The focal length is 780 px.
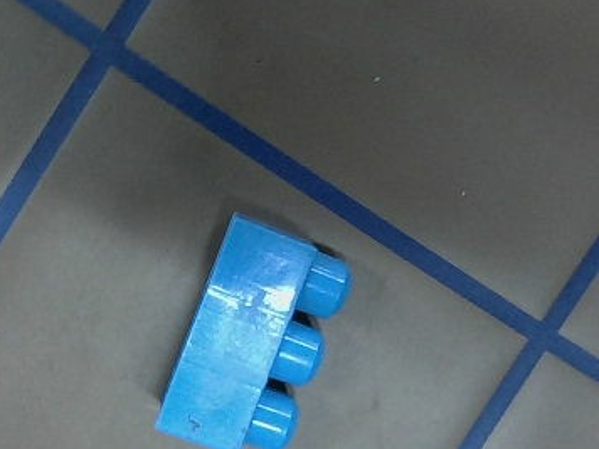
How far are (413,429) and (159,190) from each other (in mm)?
159

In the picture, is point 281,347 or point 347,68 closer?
point 281,347

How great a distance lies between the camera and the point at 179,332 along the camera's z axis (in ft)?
1.16

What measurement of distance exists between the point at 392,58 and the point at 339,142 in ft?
0.14

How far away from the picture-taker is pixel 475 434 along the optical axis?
36.0 centimetres

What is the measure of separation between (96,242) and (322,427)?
13.2 cm

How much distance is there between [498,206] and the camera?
1.163ft

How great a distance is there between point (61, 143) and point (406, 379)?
18.7 cm

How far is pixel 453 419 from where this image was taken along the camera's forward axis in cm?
35.9

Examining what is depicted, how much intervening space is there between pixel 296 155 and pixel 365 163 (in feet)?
0.10

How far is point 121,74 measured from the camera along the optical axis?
13.54 inches

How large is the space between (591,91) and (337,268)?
0.468 ft

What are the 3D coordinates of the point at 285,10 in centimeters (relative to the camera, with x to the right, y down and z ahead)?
(-0.6, -9.4, 34.6)

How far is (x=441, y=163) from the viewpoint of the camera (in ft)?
1.16

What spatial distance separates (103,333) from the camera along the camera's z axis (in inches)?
13.80

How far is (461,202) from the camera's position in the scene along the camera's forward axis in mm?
354

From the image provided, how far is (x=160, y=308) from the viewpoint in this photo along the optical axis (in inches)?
13.81

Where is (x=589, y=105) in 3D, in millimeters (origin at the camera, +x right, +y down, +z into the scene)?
(131, -54, 353)

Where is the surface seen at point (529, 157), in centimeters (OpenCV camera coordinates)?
(10.4, -3.1, 35.4)

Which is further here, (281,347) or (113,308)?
(113,308)
